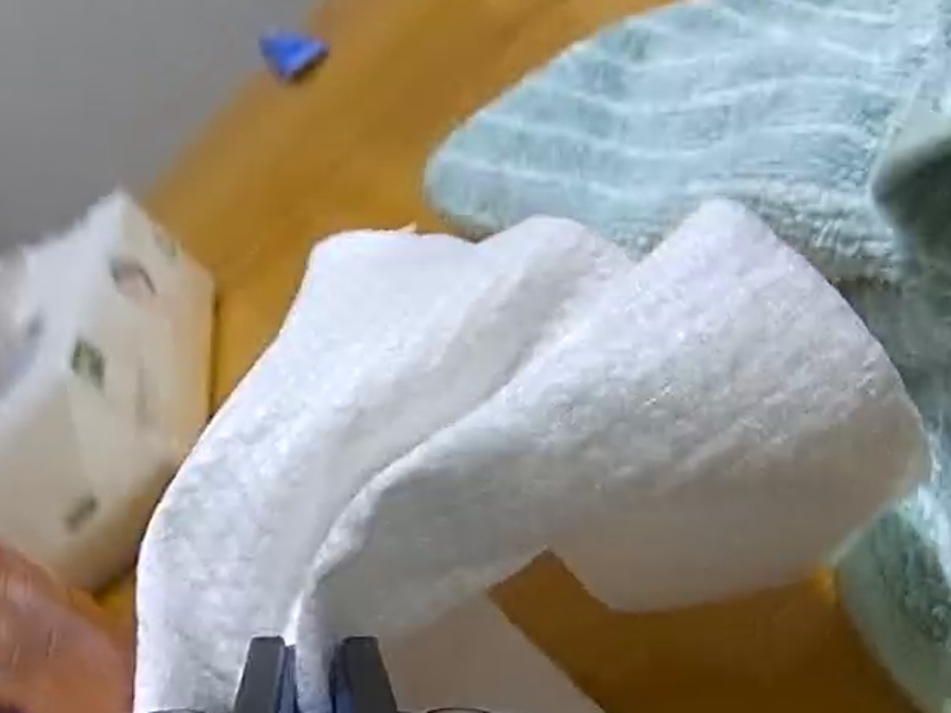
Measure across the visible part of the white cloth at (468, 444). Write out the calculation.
Actual size: about 9.2 cm
Edge pixels: (139, 573), (841, 300)
Apparent size = sqrt((841 - 139)^2 + (573 - 300)^2) = 753 px
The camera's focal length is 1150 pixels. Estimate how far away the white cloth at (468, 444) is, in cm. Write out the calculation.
Depth = focal length * actual size / apparent size = 1150 * 9.2 / 753 = 14.1 cm
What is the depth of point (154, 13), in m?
1.578
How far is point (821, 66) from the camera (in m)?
0.204
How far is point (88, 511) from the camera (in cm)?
38.2
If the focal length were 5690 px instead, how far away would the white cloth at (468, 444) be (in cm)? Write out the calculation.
Depth = focal length * actual size / apparent size = 5690 * 9.2 / 753 = 69.5 cm
